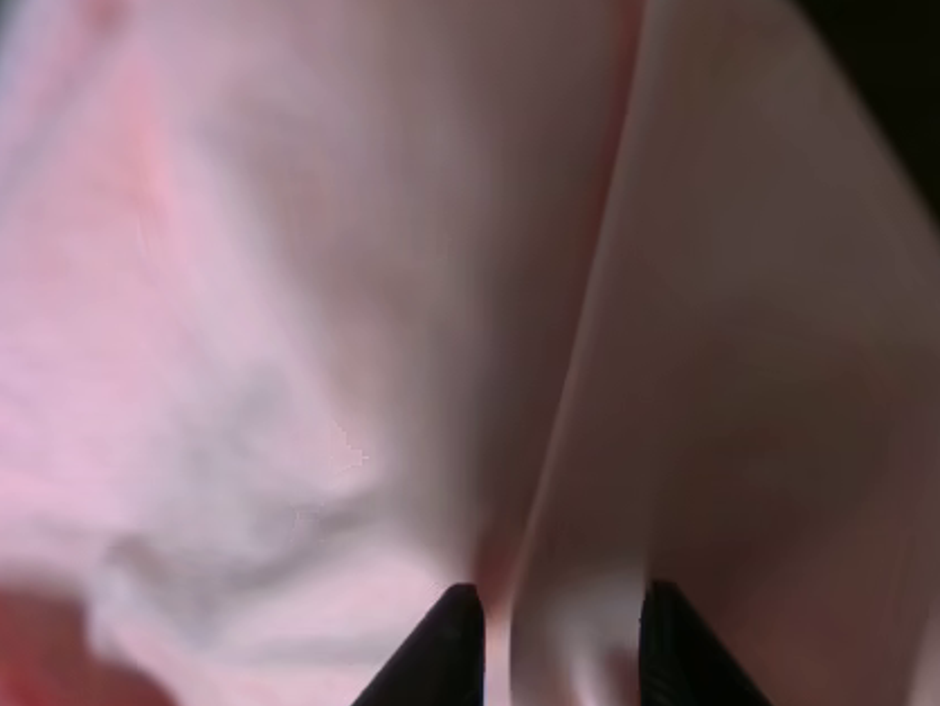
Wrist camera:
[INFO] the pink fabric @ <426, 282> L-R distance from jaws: left 1.1 inches
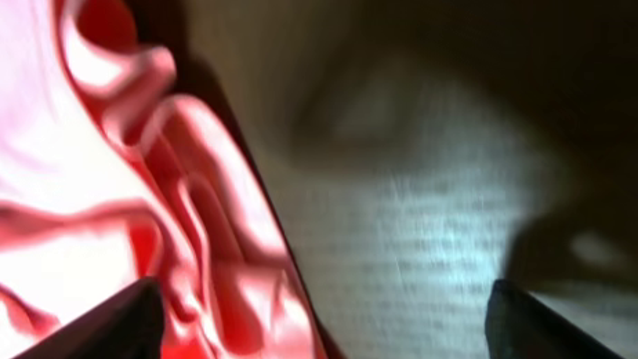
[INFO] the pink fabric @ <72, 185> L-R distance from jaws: left 3.2 inches
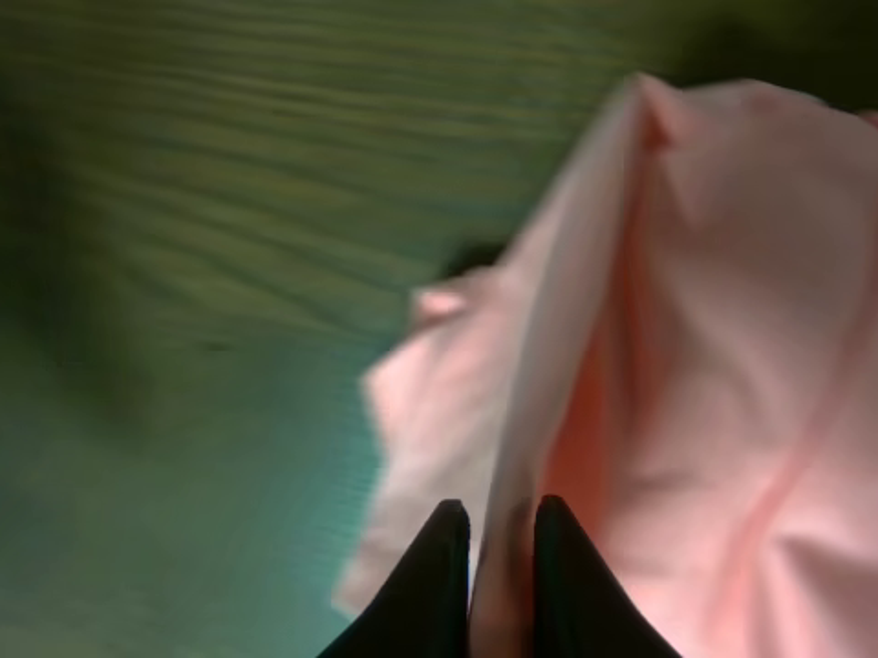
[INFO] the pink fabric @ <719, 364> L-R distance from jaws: right 2.3 inches
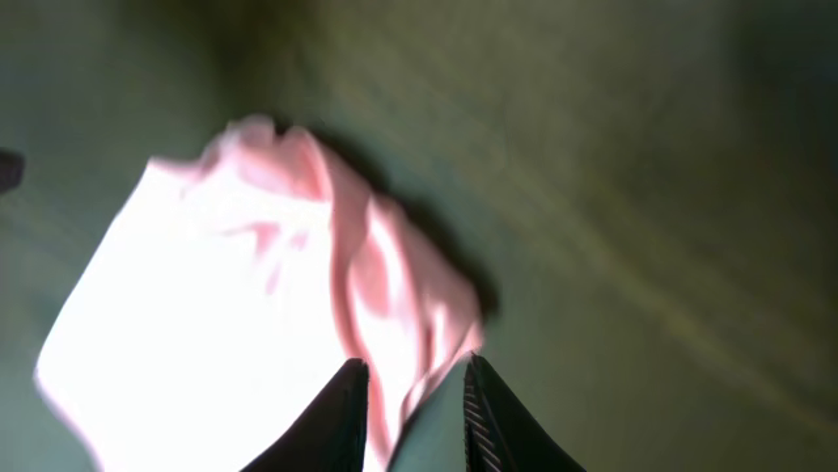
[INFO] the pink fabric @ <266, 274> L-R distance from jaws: left 3.3 inches
